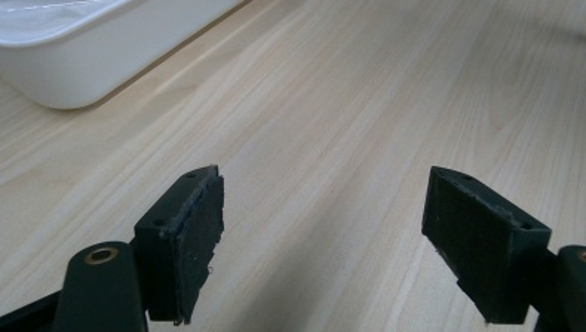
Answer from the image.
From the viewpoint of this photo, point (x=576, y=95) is 9 inches away.
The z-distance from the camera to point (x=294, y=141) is 7 inches.
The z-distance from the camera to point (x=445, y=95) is 9 inches.
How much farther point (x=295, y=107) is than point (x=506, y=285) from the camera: 5 inches.
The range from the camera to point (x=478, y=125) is 8 inches.
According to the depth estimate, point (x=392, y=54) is 9 inches from the camera.
